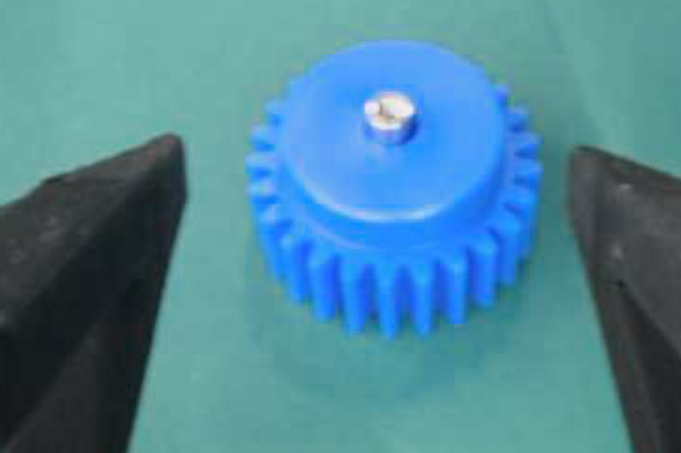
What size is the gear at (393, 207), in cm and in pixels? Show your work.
Real span ≈ 7.9 cm
Opposite edges: (393, 42), (393, 334)
Span in the image = 334 - 42 = 292 px
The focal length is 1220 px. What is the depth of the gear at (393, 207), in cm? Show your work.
Distance = focal length * real span / span in the image = 1220 * 7.9 / 292 = 33.0 cm
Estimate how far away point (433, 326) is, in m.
0.329
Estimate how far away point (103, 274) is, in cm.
12.2
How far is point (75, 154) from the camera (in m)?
0.366
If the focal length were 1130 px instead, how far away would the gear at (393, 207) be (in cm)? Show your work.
Distance = focal length * real span / span in the image = 1130 * 7.9 / 292 = 30.6 cm
